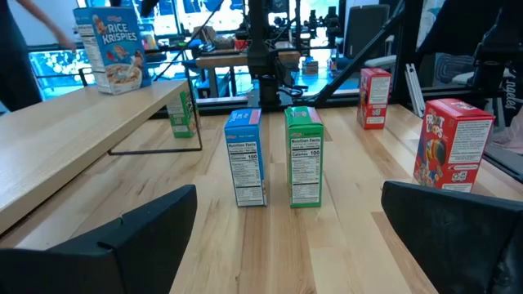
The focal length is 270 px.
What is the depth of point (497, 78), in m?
0.78
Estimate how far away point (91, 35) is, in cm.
40.1
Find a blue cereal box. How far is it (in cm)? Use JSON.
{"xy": [108, 24], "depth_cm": 40.9}
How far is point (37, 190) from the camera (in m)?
0.18
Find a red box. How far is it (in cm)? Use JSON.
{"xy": [456, 126], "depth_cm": 31.9}
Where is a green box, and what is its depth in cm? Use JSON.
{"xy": [304, 130], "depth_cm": 32.5}
